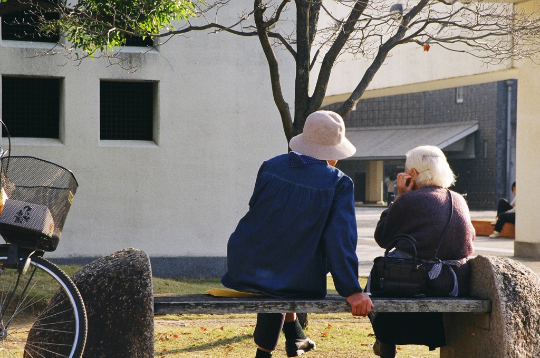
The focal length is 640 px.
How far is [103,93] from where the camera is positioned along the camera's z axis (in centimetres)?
1087

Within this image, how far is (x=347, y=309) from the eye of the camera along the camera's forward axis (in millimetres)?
3859

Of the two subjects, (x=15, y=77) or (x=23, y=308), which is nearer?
(x=23, y=308)

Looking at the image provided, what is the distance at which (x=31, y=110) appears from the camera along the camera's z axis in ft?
34.7

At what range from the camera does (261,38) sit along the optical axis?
6.43m

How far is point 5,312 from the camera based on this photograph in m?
3.89

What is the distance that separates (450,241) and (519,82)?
10959 mm

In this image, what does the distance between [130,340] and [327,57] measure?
12.9 ft

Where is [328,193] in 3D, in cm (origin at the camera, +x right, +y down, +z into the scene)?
(35, 8, 379)

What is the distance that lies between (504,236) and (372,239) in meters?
4.02

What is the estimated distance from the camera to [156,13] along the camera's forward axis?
24.2 ft

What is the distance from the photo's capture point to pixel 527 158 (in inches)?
547

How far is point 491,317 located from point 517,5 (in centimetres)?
1122

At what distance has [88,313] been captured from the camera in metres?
3.86

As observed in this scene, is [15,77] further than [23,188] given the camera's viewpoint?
Yes

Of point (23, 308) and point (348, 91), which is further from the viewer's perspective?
point (348, 91)

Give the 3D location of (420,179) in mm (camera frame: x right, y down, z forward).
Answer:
(1019, 4, 4332)

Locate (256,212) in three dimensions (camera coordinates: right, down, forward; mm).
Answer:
(-85, 202, 3896)

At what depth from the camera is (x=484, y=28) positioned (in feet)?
44.7

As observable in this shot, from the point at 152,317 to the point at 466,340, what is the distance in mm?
2207

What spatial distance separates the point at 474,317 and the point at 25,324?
118 inches

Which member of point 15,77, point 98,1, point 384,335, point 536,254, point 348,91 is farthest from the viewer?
point 348,91

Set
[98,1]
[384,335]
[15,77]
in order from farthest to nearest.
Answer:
[15,77] > [98,1] > [384,335]
